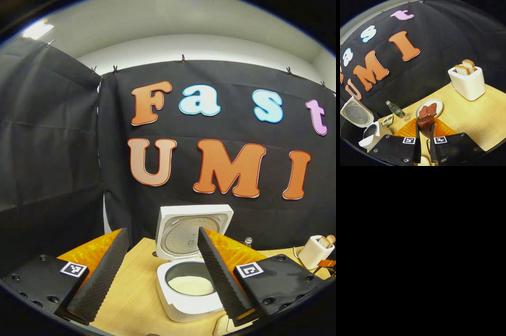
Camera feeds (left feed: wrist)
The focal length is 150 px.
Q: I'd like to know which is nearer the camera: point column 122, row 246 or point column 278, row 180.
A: Point column 122, row 246
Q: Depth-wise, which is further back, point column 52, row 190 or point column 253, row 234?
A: Point column 253, row 234
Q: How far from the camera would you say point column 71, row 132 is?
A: 71.1 centimeters
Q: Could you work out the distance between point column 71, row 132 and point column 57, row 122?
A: 12.8 centimeters
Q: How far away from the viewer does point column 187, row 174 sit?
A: 79.1 centimeters
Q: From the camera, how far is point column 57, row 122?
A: 59.7 centimeters
